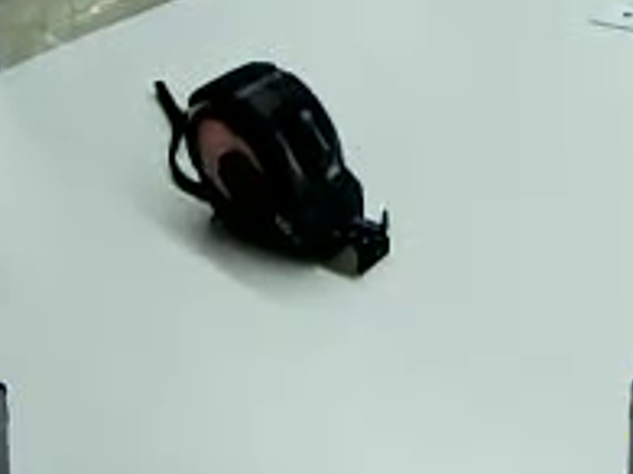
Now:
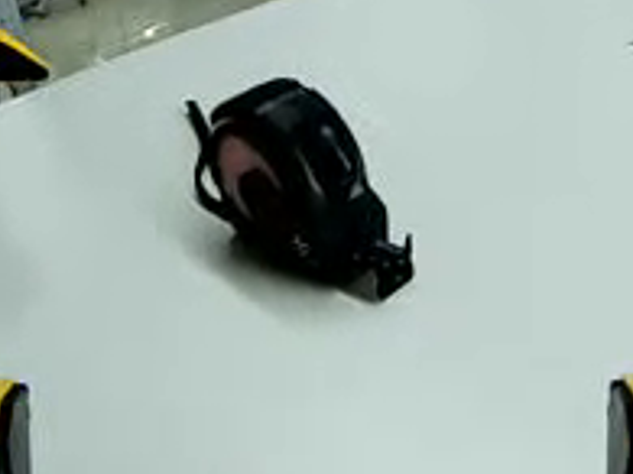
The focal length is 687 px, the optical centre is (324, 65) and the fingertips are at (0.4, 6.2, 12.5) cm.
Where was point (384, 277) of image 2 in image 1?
[363, 252]
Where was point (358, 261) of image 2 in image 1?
[338, 238]
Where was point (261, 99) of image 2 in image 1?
[239, 83]
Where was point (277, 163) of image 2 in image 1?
[257, 146]
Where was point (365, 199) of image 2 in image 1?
[342, 178]
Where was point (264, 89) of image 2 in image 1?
[241, 73]
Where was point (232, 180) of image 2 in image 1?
[211, 162]
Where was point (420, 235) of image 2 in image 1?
[394, 210]
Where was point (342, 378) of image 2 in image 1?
[326, 360]
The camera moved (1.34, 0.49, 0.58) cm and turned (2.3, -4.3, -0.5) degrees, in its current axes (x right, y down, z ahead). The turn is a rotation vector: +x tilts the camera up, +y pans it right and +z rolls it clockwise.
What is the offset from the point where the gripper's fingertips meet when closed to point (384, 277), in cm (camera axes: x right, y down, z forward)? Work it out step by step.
Match in image 1: (363, 252)
Lens distortion: small
Without the rotation = (363, 252) rotated by (-2.3, 4.3, 0.5) degrees = (414, 284)
Disparity in x = 414 - 384 = 30 px
Pixels from centre = 414 - 324 = 90 px
Depth = (focal length × move right - pixels from centre × move ahead) / disparity = (687 × 1.34 - 90 × 0.58) / 30 = (920.58 - 52.2) / 30 = 868.38 / 30 = 28.9 cm
Right of the camera ≈ 2.7 cm
Down from the camera ≈ 9.3 cm
Offset = (right, down, depth) - fingertips = (2.7, 9.3, 28.9) - (0.4, 6.2, 12.5) = (2.3, 3.1, 16.4) cm
Between the fingers? no
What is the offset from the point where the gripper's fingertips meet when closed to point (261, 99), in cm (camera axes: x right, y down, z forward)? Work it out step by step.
Match in image 1: (239, 83)
Lens distortion: small
Without the rotation = (239, 83) rotated by (-2.3, 4.3, 0.5) degrees = (291, 110)
Disparity in x = 291 - 261 = 30 px
Pixels from centre = 291 - 324 = -33 px
Depth = (focal length × move right - pixels from centre × move ahead) / disparity = (687 × 1.34 - (-33) × 0.58) / 30 = (920.58 - (-19.14)) / 30 = 939.72 / 30 = 31.3 cm
Right of the camera = (x - centre x) × depth / focal length = (261 - 324) × 31.3 / 687 = -2.9 cm
Down from the camera = (y - centre y) × depth / focal length = (99 - 65) × 31.3 / 687 = 1.5 cm
Offset = (right, down, depth) - fingertips = (-2.9, 1.5, 31.3) - (0.4, 6.2, 12.5) = (-3.3, -4.7, 18.8) cm
Between the fingers? no
